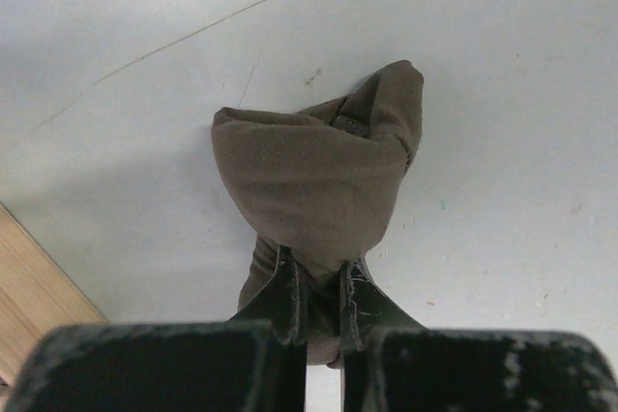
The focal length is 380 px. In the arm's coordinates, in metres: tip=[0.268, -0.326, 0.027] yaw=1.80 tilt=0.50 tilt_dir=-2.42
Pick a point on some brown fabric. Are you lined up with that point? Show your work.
Brown fabric: at (313, 163)
Going straight down, the gripper lands at: (339, 235)
Offset right in the picture: about 0.000 m
Offset up in the picture: about 0.044 m
Picture right, in the arm's axes = (cos(yaw), sin(yaw)) = (cos(1.80), sin(1.80)) = (-0.227, 0.974)
Picture up, in the arm's axes = (-sin(yaw), cos(yaw)) = (-0.974, -0.227)
Move = offset right * picture right + offset up * picture up = 0.000 * (-0.227, 0.974) + 0.044 * (-0.974, -0.227) = (-0.043, -0.010) m
Target = tip + move = (0.268, -0.326) + (-0.043, -0.010) = (0.225, -0.336) m
Distance to move = sqrt((-0.043)^2 + (-0.010)^2) = 0.044 m
Lined up (within 0.02 m)? 0.044 >= 0.02, so no
